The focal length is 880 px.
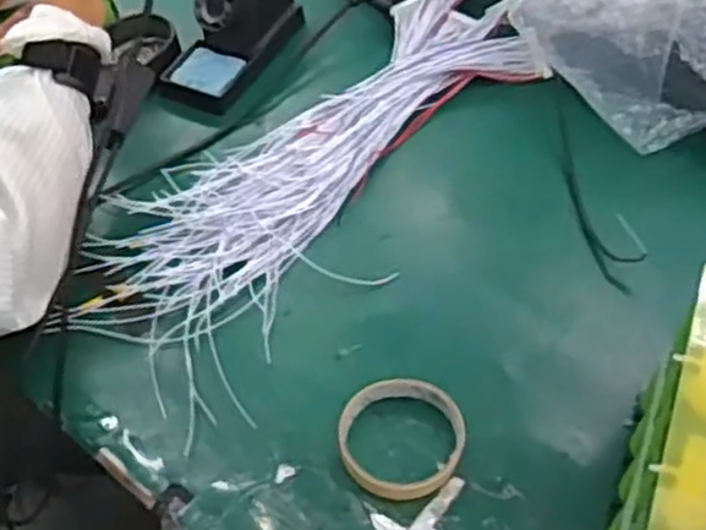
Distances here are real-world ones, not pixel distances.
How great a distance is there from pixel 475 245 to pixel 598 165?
12.8cm

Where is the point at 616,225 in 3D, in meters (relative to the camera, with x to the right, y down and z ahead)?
(0.202, -0.029, 0.695)

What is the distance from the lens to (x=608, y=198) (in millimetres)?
721

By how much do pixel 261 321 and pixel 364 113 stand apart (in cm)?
20.3

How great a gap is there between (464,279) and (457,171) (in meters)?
0.116

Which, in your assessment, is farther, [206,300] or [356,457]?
[206,300]

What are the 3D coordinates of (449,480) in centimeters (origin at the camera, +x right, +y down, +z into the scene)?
(6.3, 14.3, 58.1)

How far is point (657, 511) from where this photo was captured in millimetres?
428

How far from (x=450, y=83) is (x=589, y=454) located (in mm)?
349

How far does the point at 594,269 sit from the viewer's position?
2.280 feet

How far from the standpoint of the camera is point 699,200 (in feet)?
2.408

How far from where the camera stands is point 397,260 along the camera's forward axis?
2.276 ft

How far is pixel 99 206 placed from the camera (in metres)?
0.702

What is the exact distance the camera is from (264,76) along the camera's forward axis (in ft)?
2.678

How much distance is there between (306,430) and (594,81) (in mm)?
347

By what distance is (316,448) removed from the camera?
1.951 ft

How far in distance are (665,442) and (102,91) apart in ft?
1.552

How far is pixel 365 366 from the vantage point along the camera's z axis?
63.2 cm

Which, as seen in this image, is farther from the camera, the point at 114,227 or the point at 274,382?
the point at 114,227

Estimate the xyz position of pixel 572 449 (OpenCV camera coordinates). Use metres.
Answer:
(0.147, 0.125, 0.596)

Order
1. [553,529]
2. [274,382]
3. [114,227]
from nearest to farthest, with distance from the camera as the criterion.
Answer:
1. [553,529]
2. [274,382]
3. [114,227]

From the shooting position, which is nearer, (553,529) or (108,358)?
(553,529)

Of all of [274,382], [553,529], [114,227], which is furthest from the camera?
[114,227]
